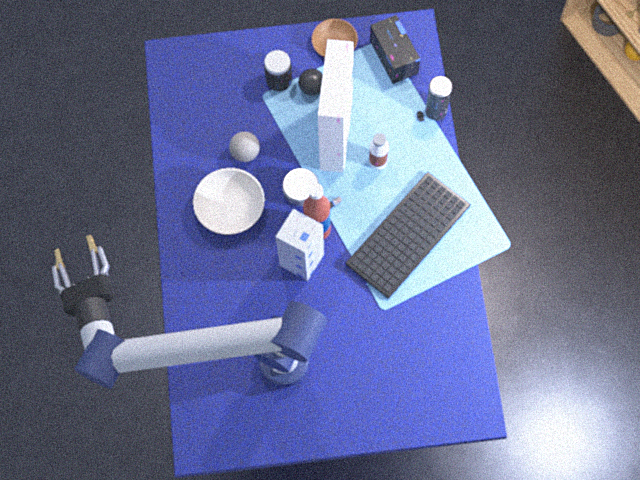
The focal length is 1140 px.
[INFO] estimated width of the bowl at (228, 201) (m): 0.16
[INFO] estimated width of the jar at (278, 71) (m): 0.06
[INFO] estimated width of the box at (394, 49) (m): 0.09
